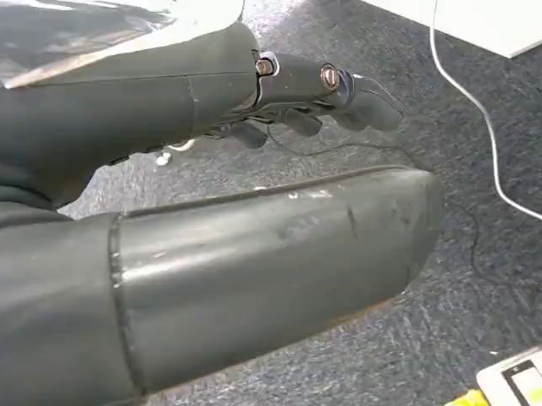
- Not the pixel distance, the real one: how far is point (308, 21) from point (532, 159)? Reply in plain English.
- Measured in 3D, the distance from point (308, 21) to point (532, 159) is 93.6 cm.
- What's the camera's distance to point (366, 370)? Reply in plain English.
- Judging by eye, point (366, 370) is 59.3 cm from the camera.
- What's the distance to point (534, 81) from the camera position? Reply in plain English.
- The depth of point (534, 81) is 79.4 cm.
- Camera-to-point (450, 295) range? Reply in plain English.
- Relative to the camera, point (450, 295) sits at a depth of 60.5 cm.
- the depth at point (532, 159)? Reply in plain English.
- Point (532, 159) appears at a camera distance of 69.0 cm.
- what depth is point (305, 37) at
Reply in plain English.
- The estimated depth of point (305, 37) from the camera is 126.7 cm.
- For this image, is point (308, 21) less than 300 cm away from the camera? Write 1 for yes and 0 for no.
- 1
- depth from camera for point (464, 351)
Reply in plain English.
- The depth of point (464, 351) is 55.1 cm.
